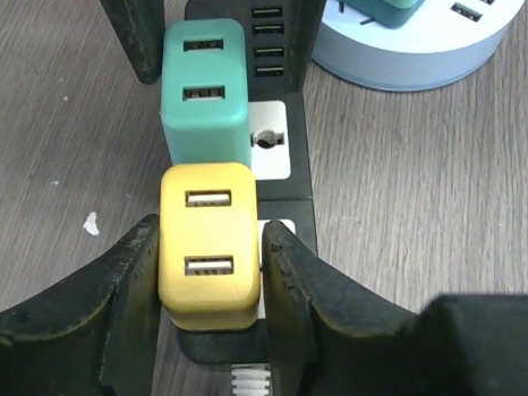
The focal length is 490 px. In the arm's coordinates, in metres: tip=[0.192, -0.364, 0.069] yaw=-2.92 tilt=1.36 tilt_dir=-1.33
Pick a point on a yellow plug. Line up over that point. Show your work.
Yellow plug: at (209, 234)
Where the gripper would land: (212, 227)
Gap right in the image ≈ 0.002 m
Gap up in the image ≈ -0.011 m
Image right, in the arm's axes = (cos(yaw), sin(yaw)) = (cos(-2.92), sin(-2.92)) = (-0.976, -0.220)
Image up, in the arm's axes = (-sin(yaw), cos(yaw)) = (0.220, -0.976)
Move = gap right × image right + gap up × image up = 0.002 × (-0.976, -0.220) + (-0.011) × (0.220, -0.976) = (-0.004, 0.010) m
Goal = tip + move = (0.192, -0.364) + (-0.004, 0.010) = (0.188, -0.354) m
Distance to move = √((-0.004)² + 0.010²) = 0.011 m
Lined up before the move (within 0.02 m)? 0.011 < 0.02, so yes
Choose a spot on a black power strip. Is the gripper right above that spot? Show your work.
Black power strip: at (288, 199)
Where the gripper would land: (212, 227)
Gap right in the image ≈ 0.025 m
Gap up in the image ≈ 0.018 m
Image right, in the arm's axes = (cos(yaw), sin(yaw)) = (cos(-2.92), sin(-2.92)) = (-0.976, -0.220)
Image up, in the arm's axes = (-sin(yaw), cos(yaw)) = (0.220, -0.976)
Move = gap right × image right + gap up × image up = 0.025 × (-0.976, -0.220) + 0.018 × (0.220, -0.976) = (-0.020, -0.023) m
Goal = tip + move = (0.192, -0.364) + (-0.020, -0.023) = (0.172, -0.387) m
Distance to move = √((-0.020)² + (-0.023)²) = 0.030 m
Lined up (within 0.02 m)? 0.030 ≥ 0.02, so no
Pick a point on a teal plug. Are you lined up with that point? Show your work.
Teal plug: at (204, 93)
Where the gripper would land: (212, 227)
Gap right in the image ≈ 0.001 m
Gap up in the image ≈ 0.028 m
Image right, in the arm's axes = (cos(yaw), sin(yaw)) = (cos(-2.92), sin(-2.92)) = (-0.976, -0.220)
Image up, in the arm's axes = (-sin(yaw), cos(yaw)) = (0.220, -0.976)
Move = gap right × image right + gap up × image up = 0.001 × (-0.976, -0.220) + 0.028 × (0.220, -0.976) = (0.005, -0.028) m
Goal = tip + move = (0.192, -0.364) + (0.005, -0.028) = (0.197, -0.392) m
Distance to move = √(0.005² + (-0.028)²) = 0.028 m
Lined up (within 0.02 m)? 0.028 ≥ 0.02, so no
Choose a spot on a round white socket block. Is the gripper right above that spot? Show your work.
Round white socket block: at (444, 18)
Where the gripper would land: (212, 227)
Gap right in the image ≈ 0.096 m
Gap up in the image ≈ 0.098 m
Image right, in the arm's axes = (cos(yaw), sin(yaw)) = (cos(-2.92), sin(-2.92)) = (-0.976, -0.220)
Image up, in the arm's axes = (-sin(yaw), cos(yaw)) = (0.220, -0.976)
Move = gap right × image right + gap up × image up = 0.096 × (-0.976, -0.220) + 0.098 × (0.220, -0.976) = (-0.072, -0.117) m
Goal = tip + move = (0.192, -0.364) + (-0.072, -0.117) = (0.120, -0.481) m
Distance to move = √((-0.072)² + (-0.117)²) = 0.137 m
Lined up (within 0.02 m)? 0.137 ≥ 0.02, so no
